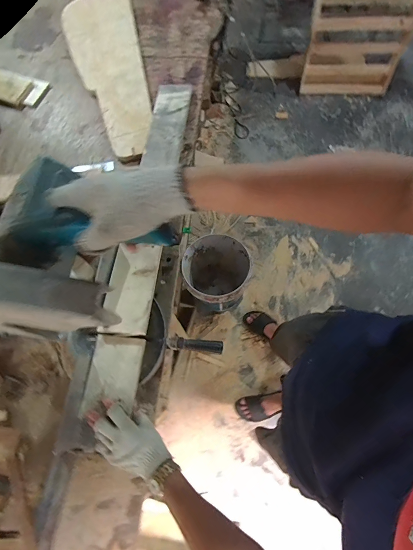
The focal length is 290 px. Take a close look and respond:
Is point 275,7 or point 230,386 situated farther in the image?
point 275,7

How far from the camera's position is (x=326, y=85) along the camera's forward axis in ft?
5.786

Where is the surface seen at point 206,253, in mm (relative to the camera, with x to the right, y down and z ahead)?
(4, -100, 1368)

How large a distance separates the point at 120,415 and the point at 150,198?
45.1 cm

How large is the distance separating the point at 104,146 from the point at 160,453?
0.811m

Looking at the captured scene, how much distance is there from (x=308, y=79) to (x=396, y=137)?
60.4 centimetres

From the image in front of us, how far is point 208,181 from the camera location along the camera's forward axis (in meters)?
0.284

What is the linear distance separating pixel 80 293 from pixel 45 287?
0.115ft

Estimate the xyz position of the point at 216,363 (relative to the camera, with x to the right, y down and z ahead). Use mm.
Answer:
(46, 407, 1344)

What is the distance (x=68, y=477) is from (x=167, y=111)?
0.941m

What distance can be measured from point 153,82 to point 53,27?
1.512ft

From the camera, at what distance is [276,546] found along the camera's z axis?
3.481 ft

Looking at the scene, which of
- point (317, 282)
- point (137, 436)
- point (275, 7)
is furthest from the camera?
point (275, 7)

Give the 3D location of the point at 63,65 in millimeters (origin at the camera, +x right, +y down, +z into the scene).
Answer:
(-459, -674, 970)

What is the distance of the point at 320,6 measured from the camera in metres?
1.488

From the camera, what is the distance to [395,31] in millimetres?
1548

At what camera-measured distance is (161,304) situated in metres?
0.712

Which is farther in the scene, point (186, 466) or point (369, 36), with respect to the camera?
point (369, 36)

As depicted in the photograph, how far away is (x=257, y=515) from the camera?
1.114m

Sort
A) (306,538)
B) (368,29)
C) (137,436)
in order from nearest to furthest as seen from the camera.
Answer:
1. (137,436)
2. (306,538)
3. (368,29)

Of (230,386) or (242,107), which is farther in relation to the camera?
(242,107)

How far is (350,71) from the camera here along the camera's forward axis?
1.707m

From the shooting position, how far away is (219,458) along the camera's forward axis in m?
1.214
